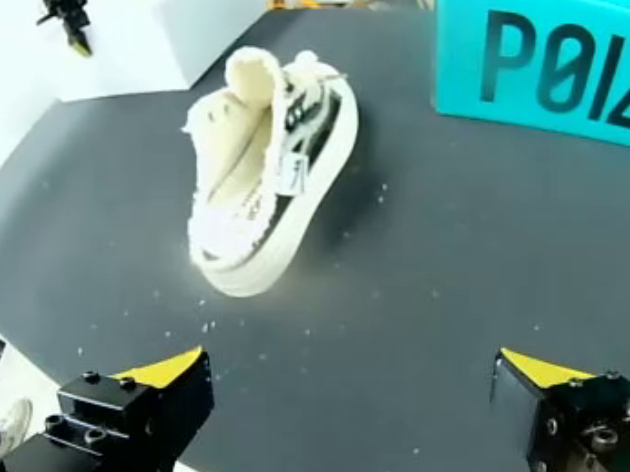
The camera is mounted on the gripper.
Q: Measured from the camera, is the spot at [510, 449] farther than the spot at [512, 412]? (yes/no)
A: yes
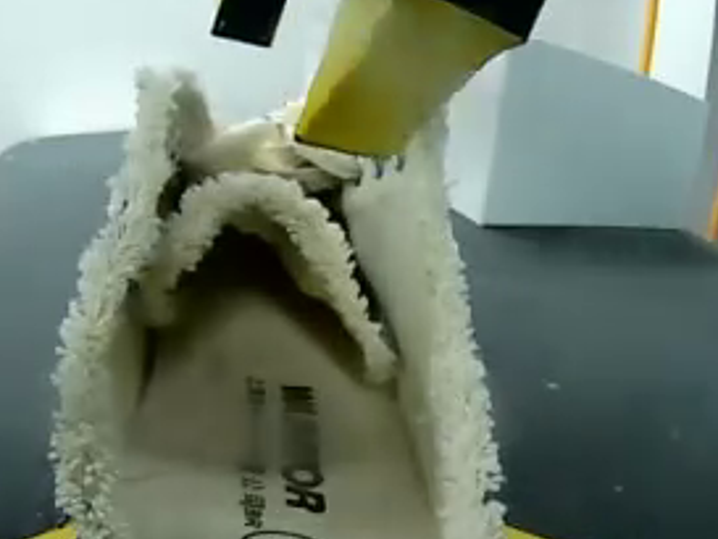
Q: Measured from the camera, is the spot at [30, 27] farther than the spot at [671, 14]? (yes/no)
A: no
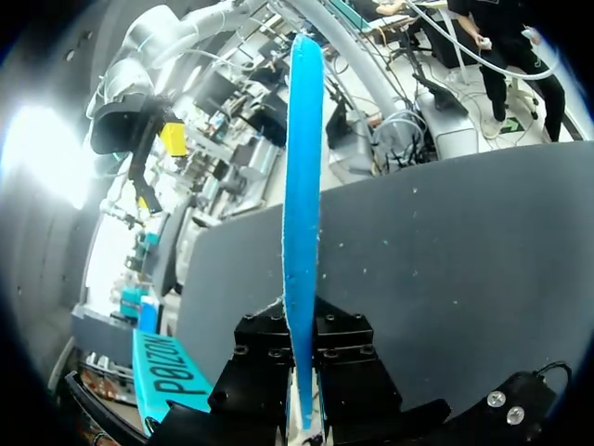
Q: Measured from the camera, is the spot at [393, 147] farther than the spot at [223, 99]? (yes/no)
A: no
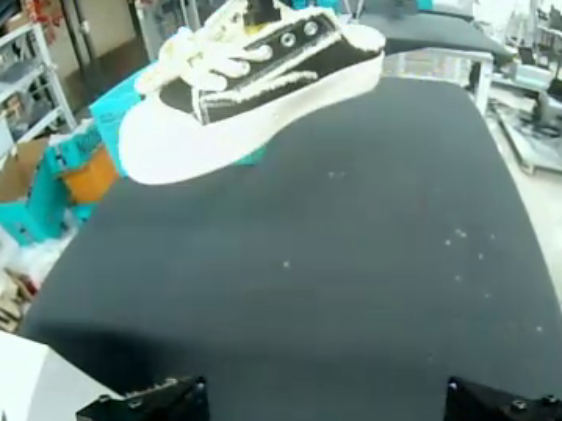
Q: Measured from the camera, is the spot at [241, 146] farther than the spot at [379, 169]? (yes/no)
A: no
